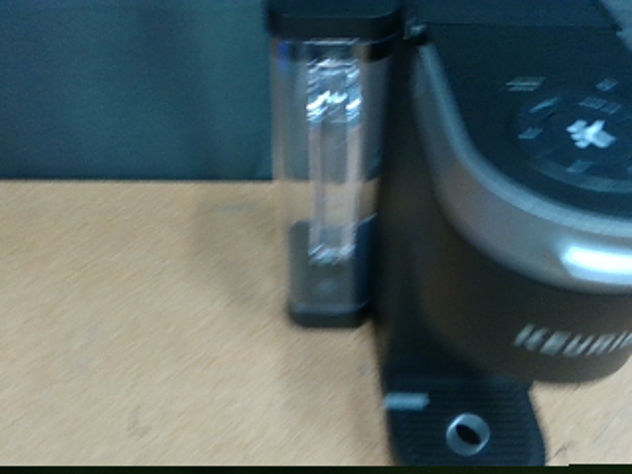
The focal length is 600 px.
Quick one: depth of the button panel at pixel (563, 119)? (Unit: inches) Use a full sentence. From where the picture was taken, the button panel at pixel (563, 119) is about 10.5 in away.
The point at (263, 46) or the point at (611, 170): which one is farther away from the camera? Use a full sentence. Seen from the camera, of the point at (263, 46) and the point at (611, 170) the further one is the point at (263, 46).
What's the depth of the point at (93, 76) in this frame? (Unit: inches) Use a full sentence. Relative to the camera, the point at (93, 76) sits at a depth of 24.1 in.
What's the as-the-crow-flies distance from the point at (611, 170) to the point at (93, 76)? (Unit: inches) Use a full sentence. The distance from the point at (611, 170) to the point at (93, 76) is 20.6 in.
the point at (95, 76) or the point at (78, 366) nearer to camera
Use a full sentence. Out of the point at (95, 76) and the point at (78, 366), closest to the camera is the point at (78, 366).
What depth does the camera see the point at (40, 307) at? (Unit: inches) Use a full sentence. The distance between the lens and the point at (40, 307) is 22.1 in.
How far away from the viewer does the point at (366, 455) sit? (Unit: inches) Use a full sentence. The point at (366, 455) has a depth from the camera of 18.6 in.
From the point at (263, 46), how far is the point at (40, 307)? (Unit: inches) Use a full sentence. Between the point at (263, 46) and the point at (40, 307), the distance is 12.8 in.
